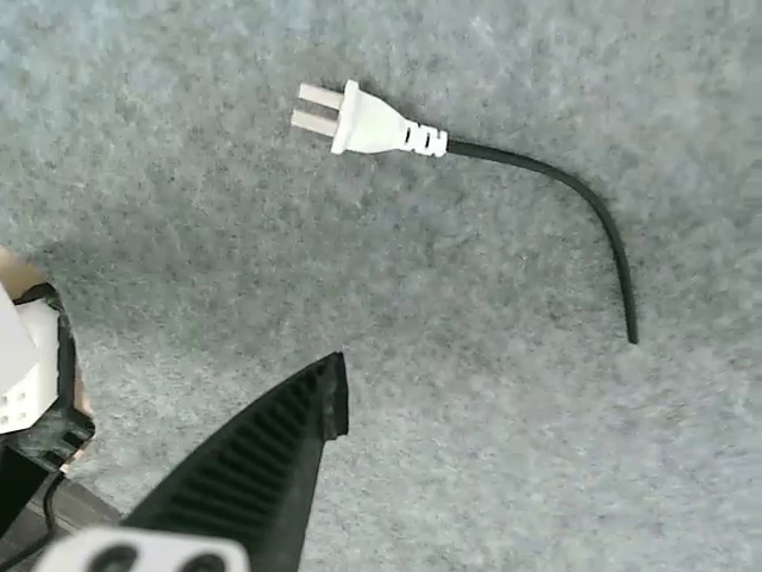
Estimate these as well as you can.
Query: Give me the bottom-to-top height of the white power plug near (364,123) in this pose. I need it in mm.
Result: It's 17 mm tall.
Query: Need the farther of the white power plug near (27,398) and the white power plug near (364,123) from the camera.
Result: The more distant is the white power plug near (27,398).
